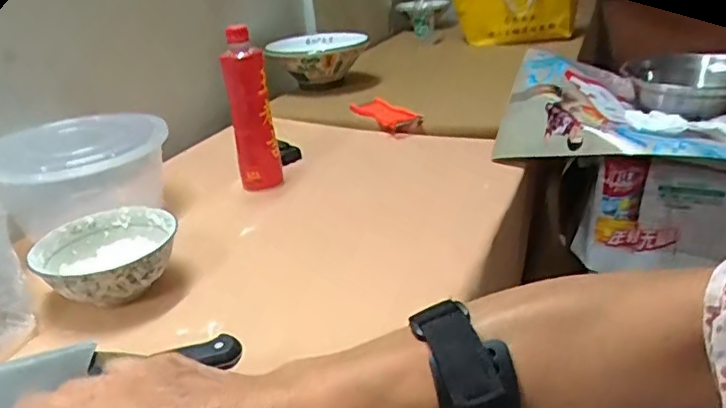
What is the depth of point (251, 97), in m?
0.806
